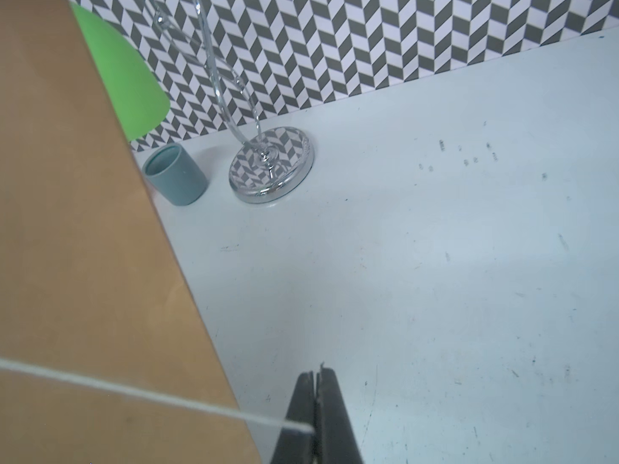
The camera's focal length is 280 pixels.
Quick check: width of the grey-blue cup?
About 9.8 cm

